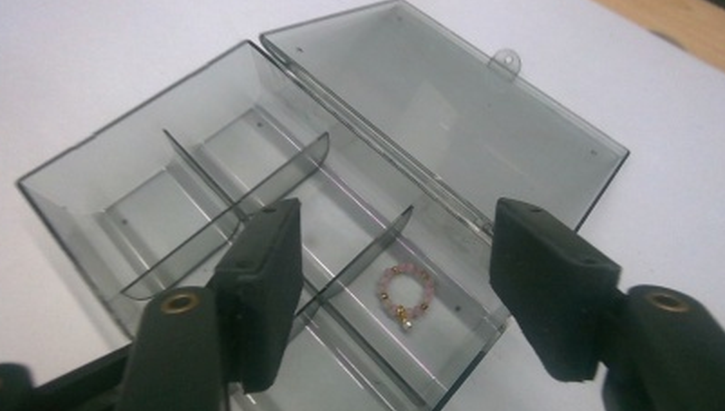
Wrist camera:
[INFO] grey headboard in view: N.
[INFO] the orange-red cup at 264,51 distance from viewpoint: No orange-red cup visible.
[INFO] pixel of the flat-open lid: 443,95
